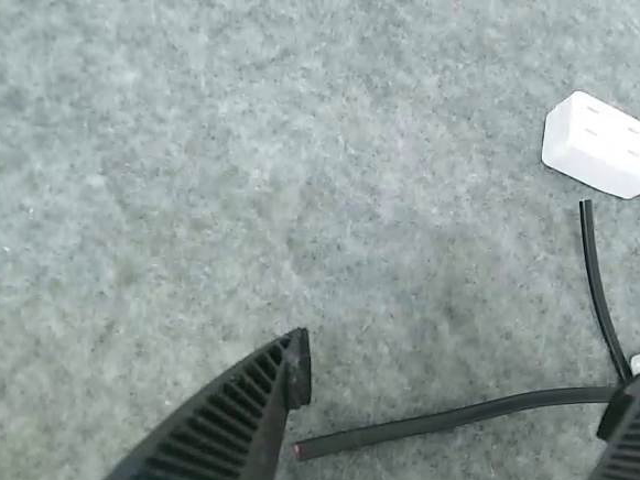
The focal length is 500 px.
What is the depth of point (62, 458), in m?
0.130
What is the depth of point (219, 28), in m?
0.187
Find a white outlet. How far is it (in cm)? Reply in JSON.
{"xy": [601, 144], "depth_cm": 20.6}
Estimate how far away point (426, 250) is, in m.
0.182
